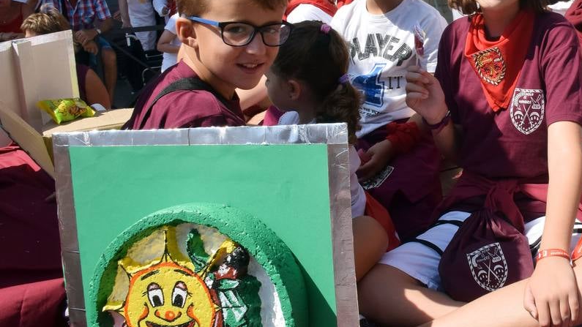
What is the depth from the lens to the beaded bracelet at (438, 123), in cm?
228.5
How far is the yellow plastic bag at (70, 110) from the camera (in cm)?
302.5
